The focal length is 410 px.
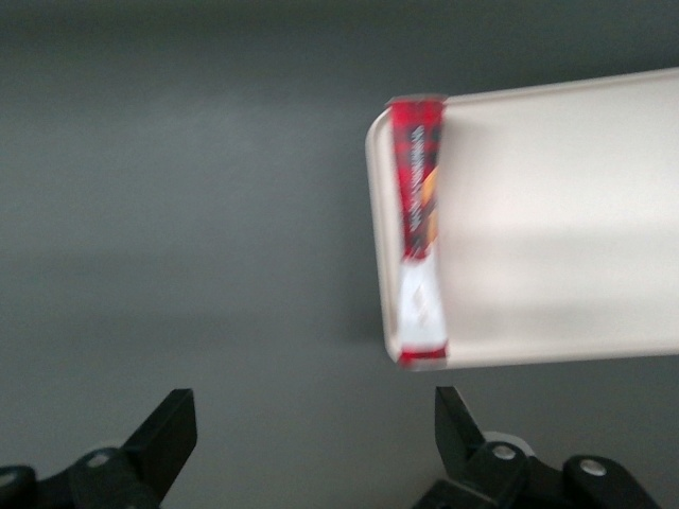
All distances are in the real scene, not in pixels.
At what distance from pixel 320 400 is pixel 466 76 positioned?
14.48 inches

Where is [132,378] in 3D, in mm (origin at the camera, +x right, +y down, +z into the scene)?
(-250, 140, 486)

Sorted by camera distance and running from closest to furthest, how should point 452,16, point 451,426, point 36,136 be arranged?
point 451,426 < point 452,16 < point 36,136

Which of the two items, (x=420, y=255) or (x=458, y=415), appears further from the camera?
(x=420, y=255)

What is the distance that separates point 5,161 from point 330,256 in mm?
367

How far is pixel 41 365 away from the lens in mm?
496

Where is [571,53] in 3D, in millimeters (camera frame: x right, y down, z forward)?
(205, -185, 367)

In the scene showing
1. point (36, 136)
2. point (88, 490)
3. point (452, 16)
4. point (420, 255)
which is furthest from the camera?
point (36, 136)

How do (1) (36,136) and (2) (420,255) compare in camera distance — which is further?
(1) (36,136)

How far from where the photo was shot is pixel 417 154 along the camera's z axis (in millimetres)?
298

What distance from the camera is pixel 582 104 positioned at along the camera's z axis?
1.222 ft

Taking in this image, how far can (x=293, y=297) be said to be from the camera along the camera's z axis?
443 mm

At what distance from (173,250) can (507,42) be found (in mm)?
389

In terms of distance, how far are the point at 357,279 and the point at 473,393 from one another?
7.07 inches

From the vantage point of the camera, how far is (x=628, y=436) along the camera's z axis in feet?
1.437

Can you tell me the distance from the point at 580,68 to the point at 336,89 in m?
0.222

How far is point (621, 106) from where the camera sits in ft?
1.213

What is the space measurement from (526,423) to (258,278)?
1.091 ft

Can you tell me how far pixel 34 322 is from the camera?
1.587 ft

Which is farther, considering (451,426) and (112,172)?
(112,172)

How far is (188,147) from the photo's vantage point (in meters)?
0.420

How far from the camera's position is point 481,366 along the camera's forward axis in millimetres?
438

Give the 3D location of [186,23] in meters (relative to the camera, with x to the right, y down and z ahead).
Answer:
(-0.151, -0.228, 0.394)
